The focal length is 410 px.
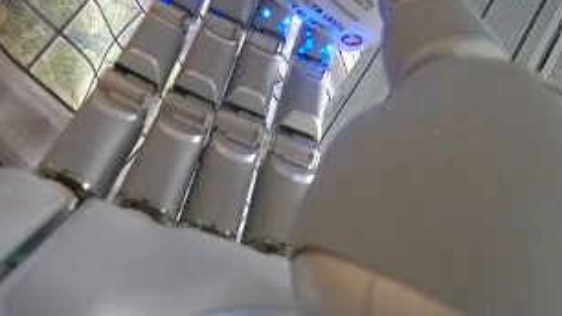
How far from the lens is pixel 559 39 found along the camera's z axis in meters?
1.25

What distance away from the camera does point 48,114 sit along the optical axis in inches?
17.85

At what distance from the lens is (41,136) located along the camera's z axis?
453 millimetres

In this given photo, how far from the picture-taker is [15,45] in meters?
0.43

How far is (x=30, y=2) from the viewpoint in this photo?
421 mm

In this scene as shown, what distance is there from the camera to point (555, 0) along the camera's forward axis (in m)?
1.33
